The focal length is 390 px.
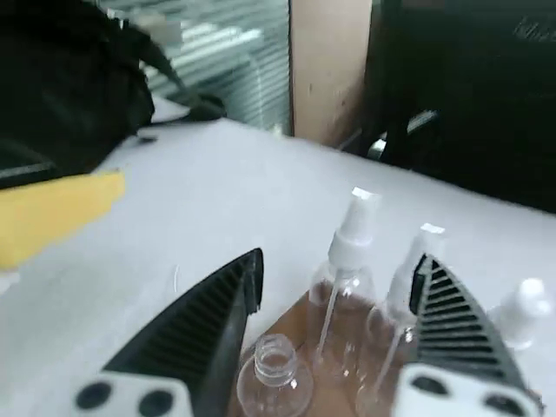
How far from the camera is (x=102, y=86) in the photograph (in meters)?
0.567

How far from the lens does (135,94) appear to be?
0.624 m

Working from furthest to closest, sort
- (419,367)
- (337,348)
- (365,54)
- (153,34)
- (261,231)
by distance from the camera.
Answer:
(365,54), (153,34), (261,231), (337,348), (419,367)

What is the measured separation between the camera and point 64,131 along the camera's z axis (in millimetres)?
518

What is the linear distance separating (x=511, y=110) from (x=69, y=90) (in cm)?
58.8

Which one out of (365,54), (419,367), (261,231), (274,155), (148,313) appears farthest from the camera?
(365,54)

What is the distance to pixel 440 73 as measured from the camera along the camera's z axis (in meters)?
0.529

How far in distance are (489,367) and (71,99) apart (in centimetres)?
59.3

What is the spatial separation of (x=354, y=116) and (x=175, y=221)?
1.268 metres

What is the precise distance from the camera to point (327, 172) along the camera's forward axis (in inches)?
20.71

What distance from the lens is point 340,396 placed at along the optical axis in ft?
0.933

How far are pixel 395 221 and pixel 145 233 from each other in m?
0.280

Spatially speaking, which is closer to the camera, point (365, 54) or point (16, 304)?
point (16, 304)

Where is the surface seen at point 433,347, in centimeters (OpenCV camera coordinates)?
(3.3, 3.1, 8.7)

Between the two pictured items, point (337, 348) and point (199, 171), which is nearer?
point (337, 348)

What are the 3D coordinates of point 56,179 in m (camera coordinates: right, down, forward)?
(-0.274, -0.035, 0.471)

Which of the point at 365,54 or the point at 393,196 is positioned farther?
the point at 365,54

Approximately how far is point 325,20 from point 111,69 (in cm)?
78.9

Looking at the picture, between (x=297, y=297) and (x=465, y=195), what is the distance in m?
0.262

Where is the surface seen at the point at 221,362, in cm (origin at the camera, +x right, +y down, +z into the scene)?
(-1.5, 3.7, 9.5)

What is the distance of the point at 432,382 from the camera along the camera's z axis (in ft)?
0.246

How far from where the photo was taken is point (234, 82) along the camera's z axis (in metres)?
1.000

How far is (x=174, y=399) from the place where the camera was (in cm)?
7.2
